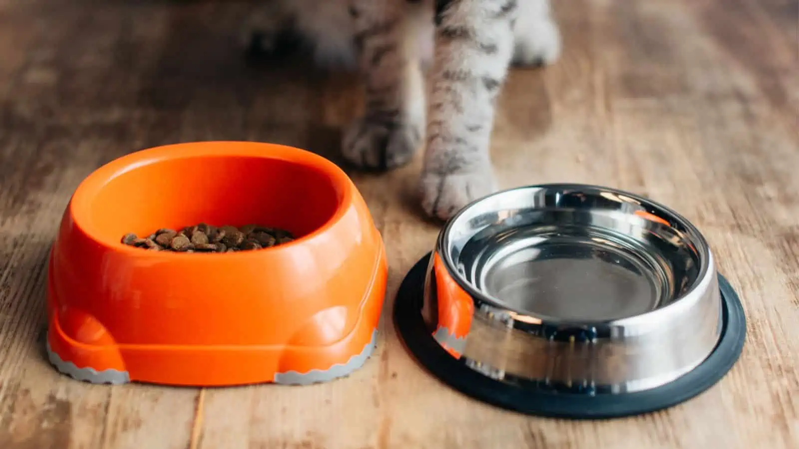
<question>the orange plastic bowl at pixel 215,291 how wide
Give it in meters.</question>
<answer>Around 0.184 m across.</answer>
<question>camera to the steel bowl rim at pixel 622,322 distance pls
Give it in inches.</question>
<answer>The camera is 24.7 in from the steel bowl rim at pixel 622,322.</answer>
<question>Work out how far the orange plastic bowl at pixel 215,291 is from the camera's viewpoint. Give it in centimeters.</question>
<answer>It's about 63.9 cm away.</answer>
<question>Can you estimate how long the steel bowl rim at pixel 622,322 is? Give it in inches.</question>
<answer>I make the steel bowl rim at pixel 622,322 about 5.9 in.</answer>
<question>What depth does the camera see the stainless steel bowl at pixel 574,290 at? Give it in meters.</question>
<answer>0.716 m or so.</answer>
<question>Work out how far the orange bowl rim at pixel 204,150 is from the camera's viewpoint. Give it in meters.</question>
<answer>Close to 0.732 m.</answer>
